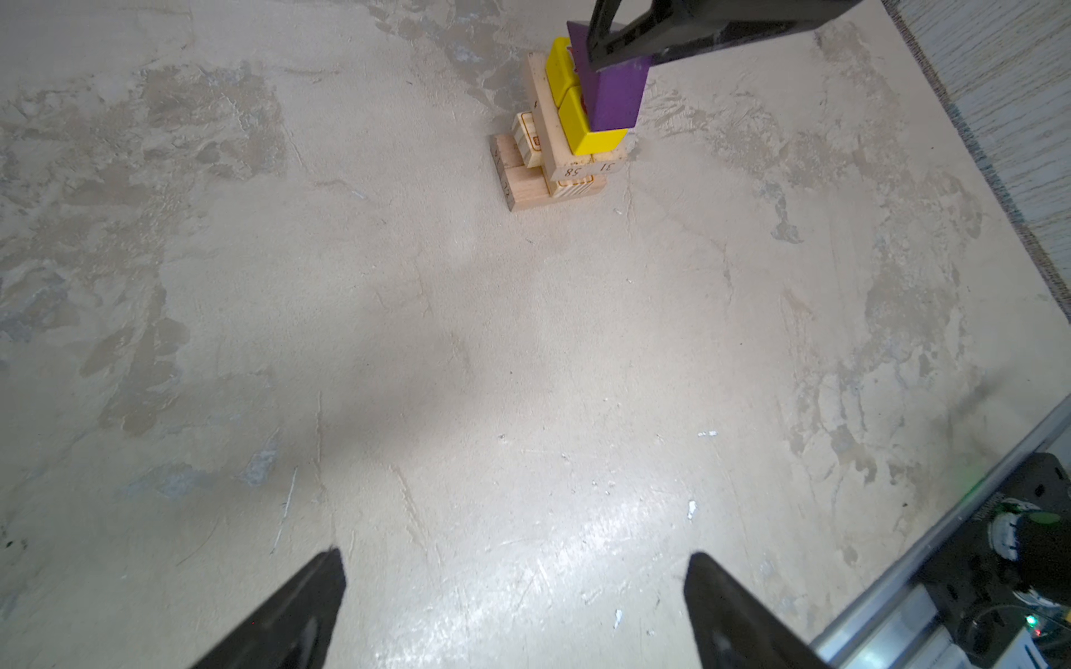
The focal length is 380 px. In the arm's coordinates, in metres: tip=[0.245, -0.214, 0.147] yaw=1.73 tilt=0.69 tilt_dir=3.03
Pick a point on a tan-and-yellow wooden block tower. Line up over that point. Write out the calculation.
Tan-and-yellow wooden block tower: pixel (565, 165)
Where the gripper would land: (461, 459)
Error right in the image ≈ 0.054 m
Error up in the image ≈ 0.159 m
Image right, in the arm's axes = (cos(yaw), sin(yaw)) = (cos(1.73), sin(1.73)) = (-0.159, 0.987)
Image up, in the arm's axes = (-sin(yaw), cos(yaw)) = (-0.987, -0.159)
Move = error right × image right + error up × image up = 0.054 × (-0.159, 0.987) + 0.159 × (-0.987, -0.159) = (-0.166, 0.028) m
Target = tip + move = (0.245, -0.214) + (-0.166, 0.028) = (0.079, -0.186) m
Distance to move = √((-0.166)² + 0.028²) = 0.168 m
Lined up before moving (within 0.02 m)? 0.168 ≥ 0.02, so no
